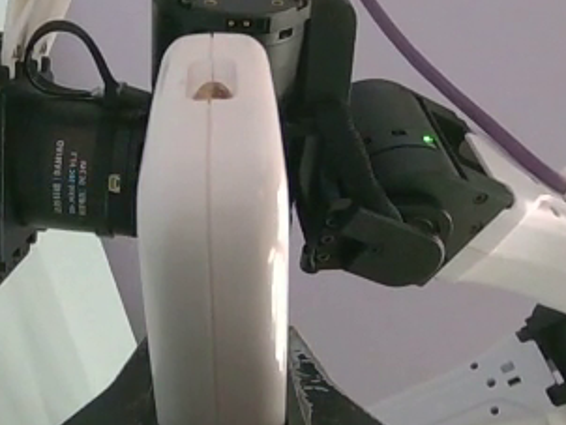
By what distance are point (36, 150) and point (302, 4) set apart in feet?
0.379

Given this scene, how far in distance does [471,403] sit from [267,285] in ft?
1.413

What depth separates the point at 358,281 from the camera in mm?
823

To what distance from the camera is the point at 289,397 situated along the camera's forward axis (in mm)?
105

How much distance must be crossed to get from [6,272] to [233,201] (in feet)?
0.774

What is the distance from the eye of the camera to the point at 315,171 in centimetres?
29.0

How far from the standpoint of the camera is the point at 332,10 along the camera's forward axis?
0.254m

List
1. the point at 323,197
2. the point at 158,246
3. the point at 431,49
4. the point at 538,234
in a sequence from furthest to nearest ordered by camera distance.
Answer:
the point at 431,49
the point at 538,234
the point at 323,197
the point at 158,246

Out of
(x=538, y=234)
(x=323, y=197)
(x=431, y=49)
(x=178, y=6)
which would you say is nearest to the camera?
(x=178, y=6)

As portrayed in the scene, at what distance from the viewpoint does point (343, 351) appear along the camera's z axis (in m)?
0.833

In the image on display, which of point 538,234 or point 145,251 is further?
point 538,234

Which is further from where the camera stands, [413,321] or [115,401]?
[413,321]

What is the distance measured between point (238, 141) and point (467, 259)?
27.0cm

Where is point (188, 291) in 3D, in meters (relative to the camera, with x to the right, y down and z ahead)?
(-0.011, 0.009, 0.084)

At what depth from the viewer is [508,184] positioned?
0.336 m

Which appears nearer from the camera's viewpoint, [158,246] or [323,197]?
[158,246]

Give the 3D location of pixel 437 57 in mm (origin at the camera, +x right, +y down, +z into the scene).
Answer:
(165, -167, 802)

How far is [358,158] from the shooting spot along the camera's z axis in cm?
28.7

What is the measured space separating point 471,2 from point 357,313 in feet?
1.175

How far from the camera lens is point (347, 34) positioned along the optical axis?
0.857 ft

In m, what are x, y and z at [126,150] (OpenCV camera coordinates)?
(-0.062, -0.024, 0.285)

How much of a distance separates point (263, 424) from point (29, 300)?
19.00 inches

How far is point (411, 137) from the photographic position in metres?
0.312
